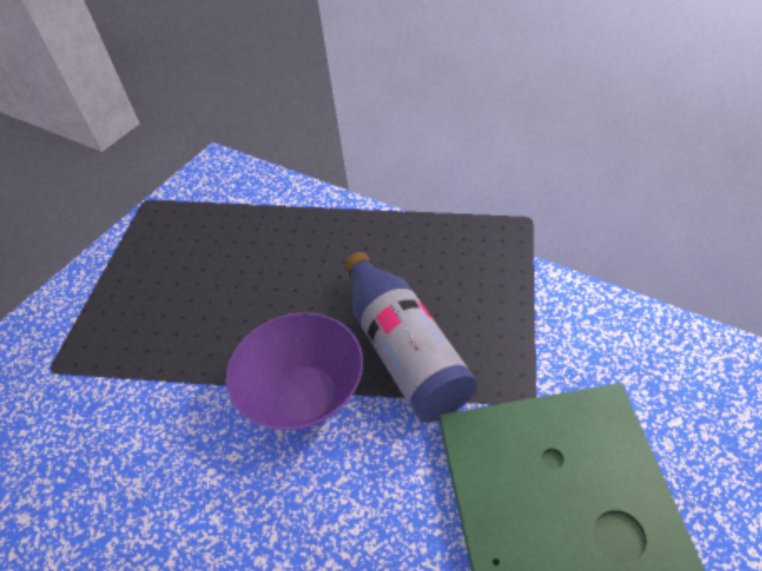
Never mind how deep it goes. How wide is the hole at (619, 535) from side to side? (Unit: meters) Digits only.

0.04

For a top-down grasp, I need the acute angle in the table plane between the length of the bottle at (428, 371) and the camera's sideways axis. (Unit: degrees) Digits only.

63

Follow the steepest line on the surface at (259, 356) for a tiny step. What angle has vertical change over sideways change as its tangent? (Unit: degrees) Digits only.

56

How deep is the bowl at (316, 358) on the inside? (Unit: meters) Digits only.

0.05

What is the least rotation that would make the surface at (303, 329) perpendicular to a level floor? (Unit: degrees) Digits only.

31

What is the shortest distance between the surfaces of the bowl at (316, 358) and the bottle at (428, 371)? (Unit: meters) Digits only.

0.02

